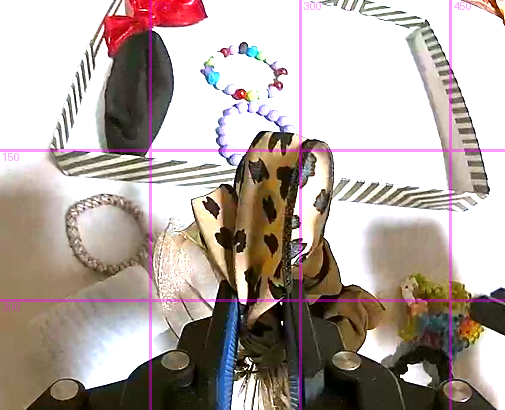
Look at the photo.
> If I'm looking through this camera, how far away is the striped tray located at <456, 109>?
298mm.
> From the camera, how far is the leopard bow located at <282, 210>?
109mm.
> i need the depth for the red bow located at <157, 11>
295mm.
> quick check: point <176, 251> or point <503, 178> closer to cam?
Point <176, 251>.
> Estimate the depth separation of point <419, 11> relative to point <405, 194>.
166mm.
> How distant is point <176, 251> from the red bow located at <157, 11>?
260mm.
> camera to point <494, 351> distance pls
235mm.
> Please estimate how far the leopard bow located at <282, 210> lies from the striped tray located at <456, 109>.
280mm.
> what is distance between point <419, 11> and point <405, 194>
331mm.
